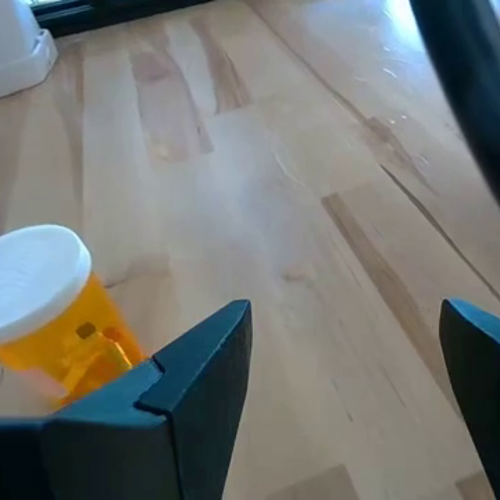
Query: What's the sideways correction so the jaws line up with the white cap near (15,282)?
Result: Estimate: 4.1 inches to the left.
Query: How much farther forward along the tool axis is the white cap near (15,282) than the fingertips?
Result: Approx. 1.3 inches.
